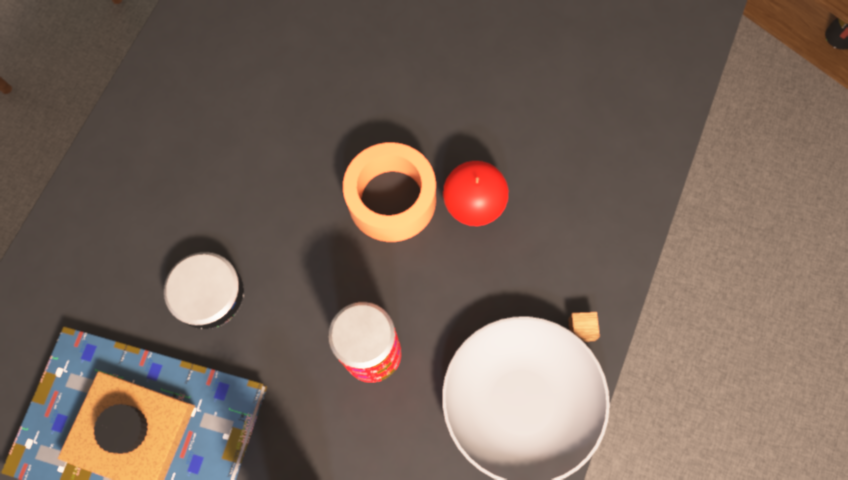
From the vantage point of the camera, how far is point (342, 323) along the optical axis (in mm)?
747

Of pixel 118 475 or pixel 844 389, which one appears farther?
pixel 844 389

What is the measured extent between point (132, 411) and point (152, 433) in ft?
0.108

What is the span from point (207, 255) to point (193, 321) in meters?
0.077

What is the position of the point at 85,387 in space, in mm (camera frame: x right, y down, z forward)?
(-377, 164, 835)

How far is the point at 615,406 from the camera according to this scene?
1.703m

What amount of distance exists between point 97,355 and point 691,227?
142.6cm

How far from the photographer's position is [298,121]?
0.952 metres

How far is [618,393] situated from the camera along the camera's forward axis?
1712 mm

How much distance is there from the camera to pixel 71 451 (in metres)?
0.791

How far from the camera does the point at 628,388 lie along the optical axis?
1714mm

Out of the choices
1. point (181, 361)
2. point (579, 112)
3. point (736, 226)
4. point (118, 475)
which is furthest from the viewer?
point (736, 226)

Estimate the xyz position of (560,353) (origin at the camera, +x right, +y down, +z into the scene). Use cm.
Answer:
(15.2, 12.7, 83.7)

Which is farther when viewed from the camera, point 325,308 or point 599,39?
point 599,39

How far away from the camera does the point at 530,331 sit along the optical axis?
2.747 feet

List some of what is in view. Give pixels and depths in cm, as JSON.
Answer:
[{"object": "cube", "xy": [584, 326], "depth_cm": 83.4}, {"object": "bowl", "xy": [526, 400], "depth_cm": 83.4}]

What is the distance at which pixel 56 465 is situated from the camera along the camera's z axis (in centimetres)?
81.0

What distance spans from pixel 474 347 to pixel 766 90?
1.470m
